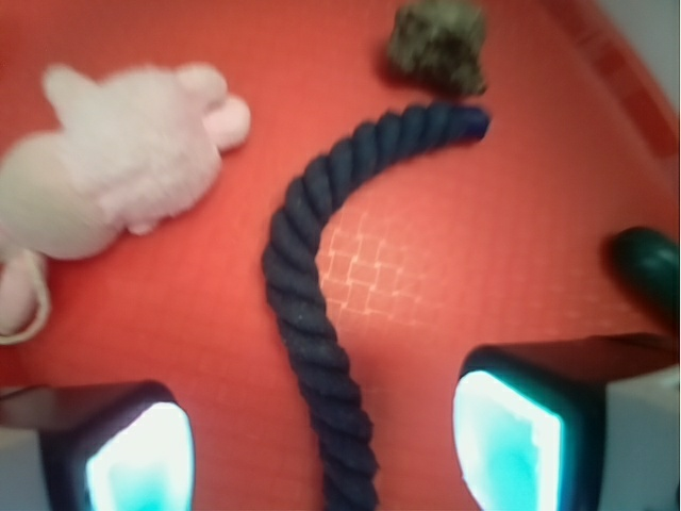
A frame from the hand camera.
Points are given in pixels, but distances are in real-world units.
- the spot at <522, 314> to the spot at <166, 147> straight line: 5.2 inches
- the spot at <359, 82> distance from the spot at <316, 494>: 5.8 inches
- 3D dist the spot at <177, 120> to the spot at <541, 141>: 5.4 inches
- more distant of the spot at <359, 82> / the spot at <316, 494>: the spot at <359, 82>
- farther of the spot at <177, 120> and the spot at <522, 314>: the spot at <522, 314>
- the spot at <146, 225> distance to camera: 4.4 inches
